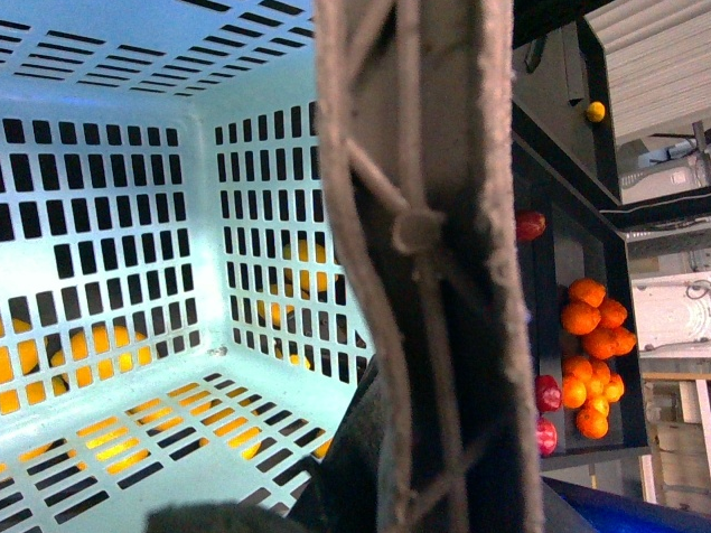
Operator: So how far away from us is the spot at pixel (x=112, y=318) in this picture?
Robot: about 298 mm
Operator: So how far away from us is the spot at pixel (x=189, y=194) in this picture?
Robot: about 330 mm
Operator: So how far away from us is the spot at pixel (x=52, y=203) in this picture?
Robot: about 272 mm
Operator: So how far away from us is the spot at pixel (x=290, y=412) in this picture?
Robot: about 295 mm
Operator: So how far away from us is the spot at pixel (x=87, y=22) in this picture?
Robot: about 184 mm
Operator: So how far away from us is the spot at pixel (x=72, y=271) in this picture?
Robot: about 285 mm
